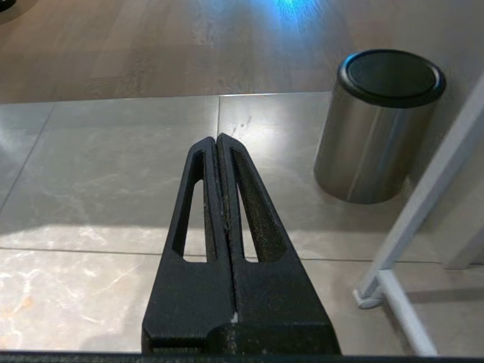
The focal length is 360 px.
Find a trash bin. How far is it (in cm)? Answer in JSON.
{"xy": [389, 88], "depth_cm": 71.2}
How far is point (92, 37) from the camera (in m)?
1.563
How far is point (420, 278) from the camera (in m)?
0.755
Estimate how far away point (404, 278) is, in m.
0.757
